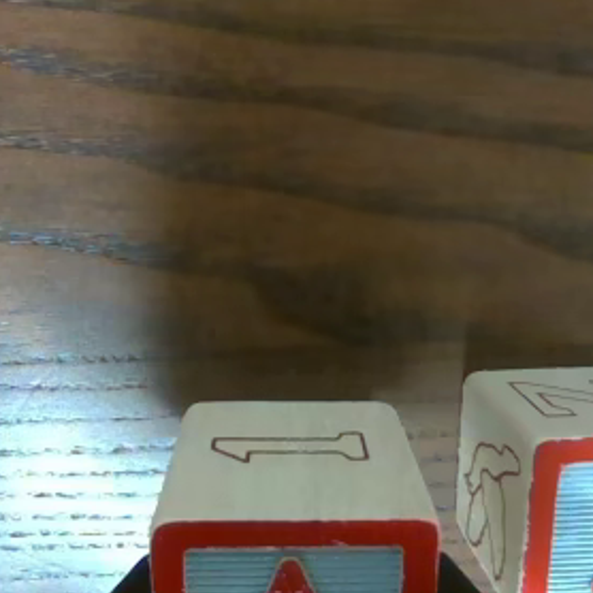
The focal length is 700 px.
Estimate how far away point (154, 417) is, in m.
0.118
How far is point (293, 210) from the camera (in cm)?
11.0
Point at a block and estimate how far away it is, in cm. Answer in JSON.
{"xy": [295, 527], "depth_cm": 7.3}
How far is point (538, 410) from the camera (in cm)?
10.1
